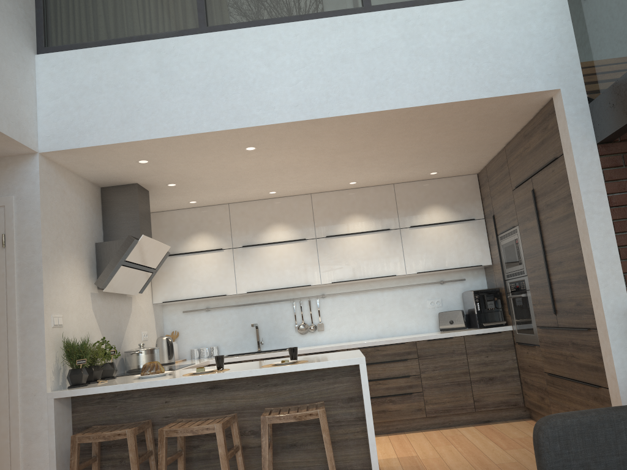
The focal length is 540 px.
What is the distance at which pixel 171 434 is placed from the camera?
3044 millimetres

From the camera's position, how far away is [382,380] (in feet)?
16.5

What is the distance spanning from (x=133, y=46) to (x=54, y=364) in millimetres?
2170

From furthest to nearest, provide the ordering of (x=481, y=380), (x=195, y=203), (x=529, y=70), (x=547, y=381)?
(x=195, y=203) > (x=481, y=380) > (x=547, y=381) > (x=529, y=70)

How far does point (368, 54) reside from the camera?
361 cm

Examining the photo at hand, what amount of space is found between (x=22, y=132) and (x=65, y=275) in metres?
1.00

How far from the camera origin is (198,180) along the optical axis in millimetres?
4667

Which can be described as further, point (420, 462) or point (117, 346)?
point (117, 346)

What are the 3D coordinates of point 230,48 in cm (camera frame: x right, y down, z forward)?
(-56, -126, 366)

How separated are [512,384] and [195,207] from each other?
3.54m

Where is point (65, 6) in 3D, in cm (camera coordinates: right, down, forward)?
(-174, -160, 381)

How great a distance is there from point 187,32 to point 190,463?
2.86m

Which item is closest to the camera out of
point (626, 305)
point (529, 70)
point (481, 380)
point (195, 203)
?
point (626, 305)

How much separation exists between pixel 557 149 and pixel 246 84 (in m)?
2.14

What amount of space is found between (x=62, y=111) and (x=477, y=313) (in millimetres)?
3958

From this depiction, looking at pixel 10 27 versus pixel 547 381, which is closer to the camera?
pixel 10 27

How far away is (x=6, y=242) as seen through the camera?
11.5ft

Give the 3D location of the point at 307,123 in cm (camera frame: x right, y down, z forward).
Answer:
(-4, -74, 363)

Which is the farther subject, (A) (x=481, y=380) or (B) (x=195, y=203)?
(B) (x=195, y=203)

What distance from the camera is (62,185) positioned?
12.8 feet

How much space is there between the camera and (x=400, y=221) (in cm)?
553

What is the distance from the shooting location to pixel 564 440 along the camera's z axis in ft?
6.45

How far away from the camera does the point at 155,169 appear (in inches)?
166
